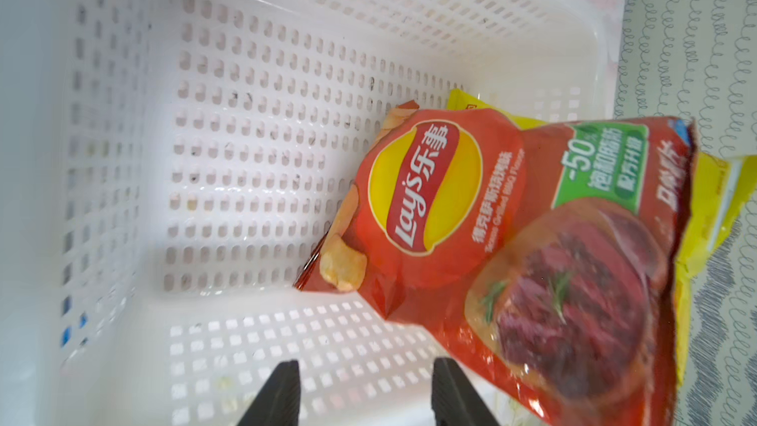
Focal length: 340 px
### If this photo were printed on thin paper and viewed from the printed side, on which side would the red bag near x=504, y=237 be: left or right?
Right.

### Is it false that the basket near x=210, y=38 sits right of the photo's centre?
Yes.

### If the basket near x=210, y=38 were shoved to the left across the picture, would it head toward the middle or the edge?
The edge.

